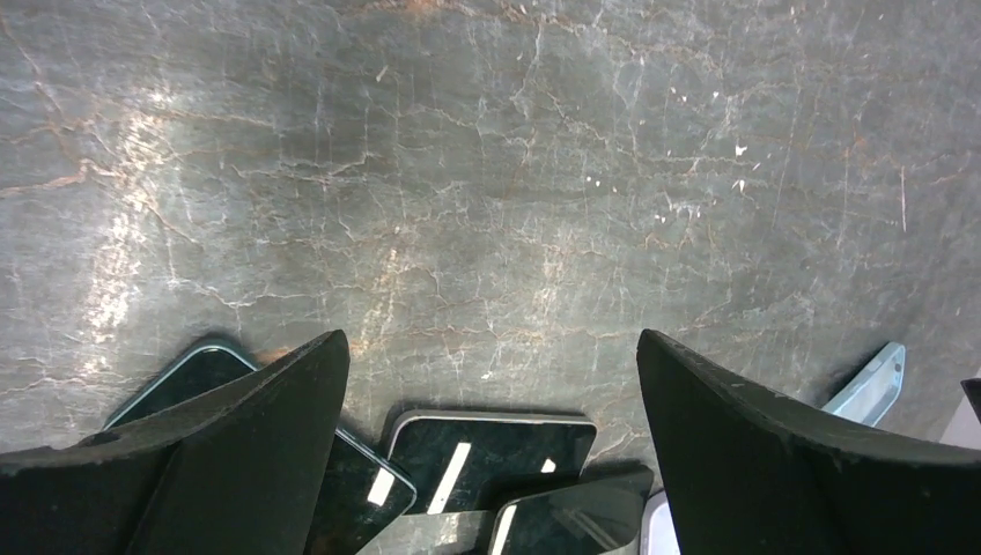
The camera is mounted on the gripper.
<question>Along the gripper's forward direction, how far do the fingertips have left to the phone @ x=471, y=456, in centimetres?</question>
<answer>Around 2.9 cm forward.</answer>
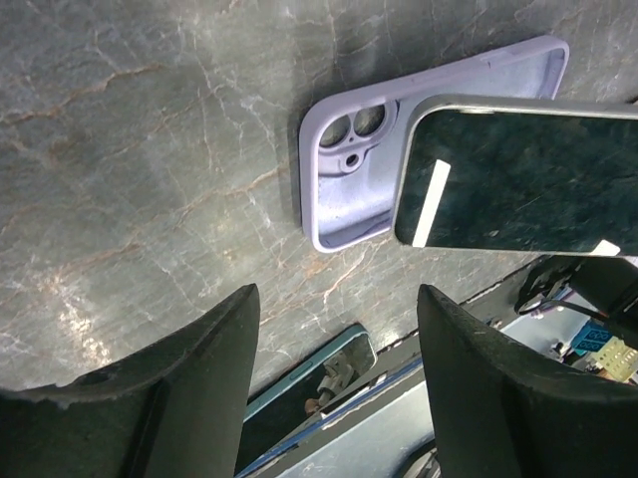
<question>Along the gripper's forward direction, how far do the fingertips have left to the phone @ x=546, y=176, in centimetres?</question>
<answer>Around 3.7 cm forward.</answer>
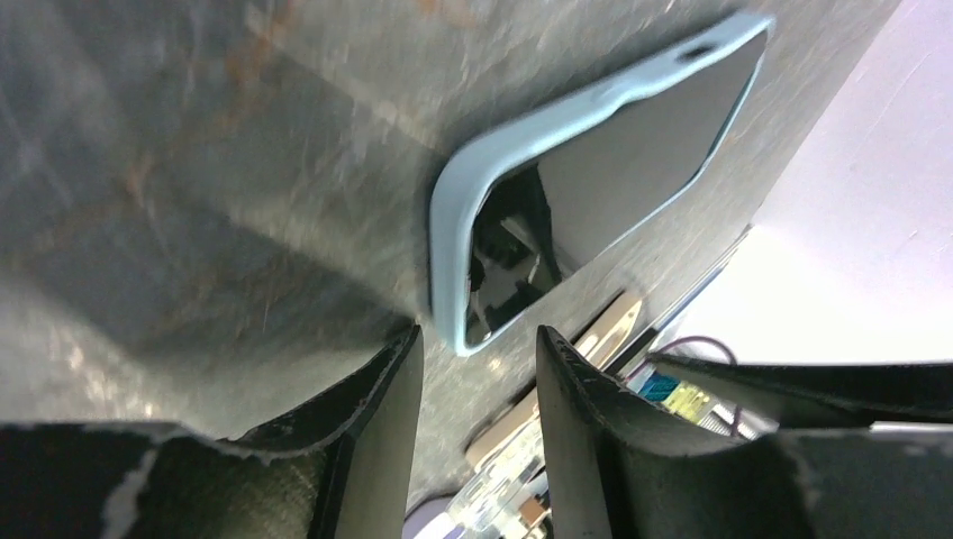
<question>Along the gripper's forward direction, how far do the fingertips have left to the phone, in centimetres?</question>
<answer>Around 1.7 cm forward.</answer>
